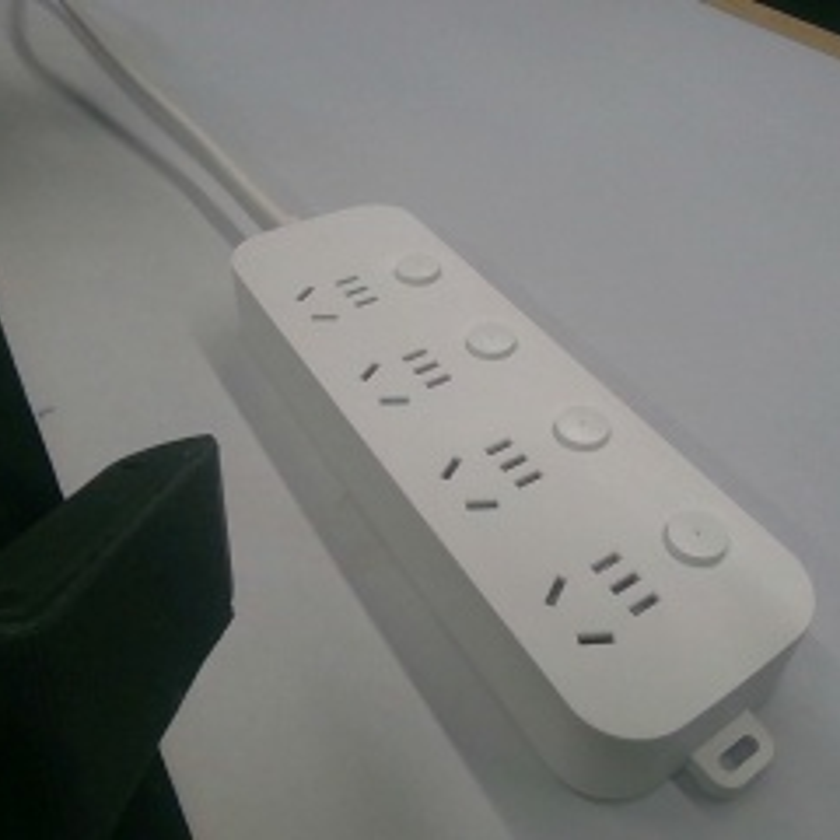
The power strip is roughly 7.4 centimetres across.
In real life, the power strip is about 21.2 centimetres long.
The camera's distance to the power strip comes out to 16.7 centimetres.
